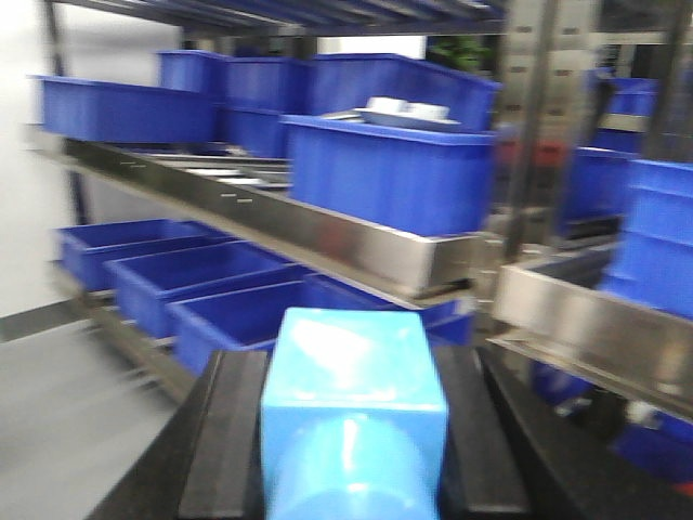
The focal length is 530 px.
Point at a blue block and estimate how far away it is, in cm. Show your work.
Pixel: (353, 374)
Edges: (260, 413), (448, 413)
Size in the image = 448 - 260 = 188 px
Physical size ~ 3.2 cm
Depth = focal length * physical size / size in the image = 530 * 3.2 / 188 = 9.0 cm
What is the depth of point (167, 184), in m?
1.289
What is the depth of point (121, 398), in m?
1.975
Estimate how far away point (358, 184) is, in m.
0.908
